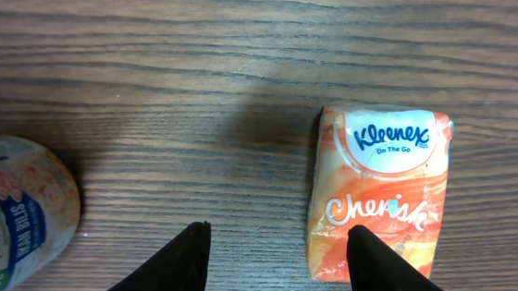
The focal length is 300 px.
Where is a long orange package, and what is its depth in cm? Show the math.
Location: (380, 177)
Edge pixels: (314, 188), (443, 204)
Apparent size = √((443 - 314)² + (204 - 188)²) = 130 px
Actual size ≈ 5.3 cm
Distance = focal length × actual size / apparent size = 300 × 5.3 / 130 = 12.2 cm
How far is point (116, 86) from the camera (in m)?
0.142
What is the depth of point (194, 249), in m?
0.080
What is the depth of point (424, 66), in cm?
14.2
